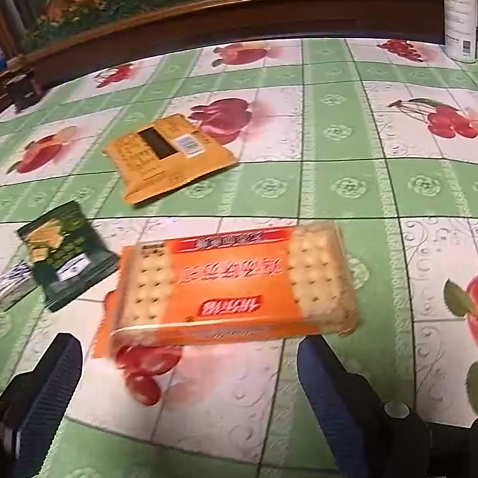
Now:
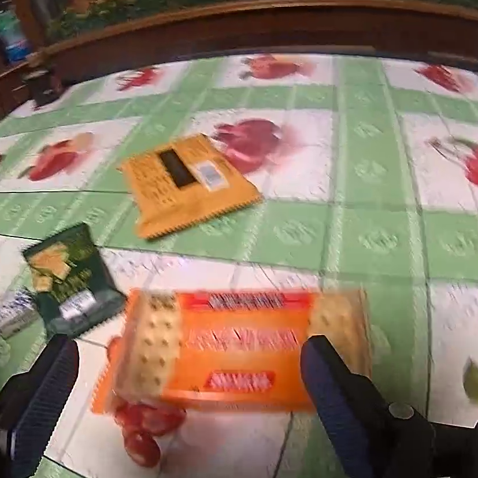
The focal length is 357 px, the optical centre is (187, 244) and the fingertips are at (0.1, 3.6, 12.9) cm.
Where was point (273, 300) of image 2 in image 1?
[254, 236]
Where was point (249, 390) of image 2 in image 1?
[239, 311]
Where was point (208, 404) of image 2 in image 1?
[202, 333]
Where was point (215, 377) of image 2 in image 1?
[207, 306]
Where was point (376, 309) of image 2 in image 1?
[352, 243]
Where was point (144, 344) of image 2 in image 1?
[139, 287]
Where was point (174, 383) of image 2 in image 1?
[168, 316]
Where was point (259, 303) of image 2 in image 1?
[241, 240]
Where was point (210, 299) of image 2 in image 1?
[196, 241]
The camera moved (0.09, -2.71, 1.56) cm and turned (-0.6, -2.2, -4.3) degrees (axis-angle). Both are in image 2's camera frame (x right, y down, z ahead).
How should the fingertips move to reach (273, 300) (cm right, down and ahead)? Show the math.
In image 1: (254, 236)
Lens distortion: small
Corrected for the turn = (254, 236) rotated by (0.6, 2.2, 4.3) degrees = (269, 238)
Shift in y = 238 − 300 = -62 px
Pixels from centre = 238 − 244 = -6 px
Depth = (focal length × move down − pixels from centre × move ahead) / shift = (357 × (-2.71) − (-6) × 1.56) / (-62) = (-967.47 − (-9.36)) / (-62) = -958.11 / (-62) = 15.5 cm
Right of the camera ≈ 3.9 cm
Down from the camera ≈ 2.5 cm
From the fingertips = (right, down, depth) − fingertips = (3.9, 2.5, 15.5) − (0.1, 3.6, 12.9) = (3.8, -1.1, 2.6) cm
Between the fingers? no
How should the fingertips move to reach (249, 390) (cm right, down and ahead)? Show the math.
In image 1: (239, 311)
Lens distortion: too large to triangulate
Estimated depth ≈ 12.6 cm
Right of the camera ≈ 2.4 cm
Down from the camera ≈ 5.5 cm
From the fingertips = (right, down, depth) − fingertips = (2.4, 5.5, 12.6) − (0.1, 3.6, 12.9) = (2.3, 1.9, -0.3) cm
Between the fingers? maybe
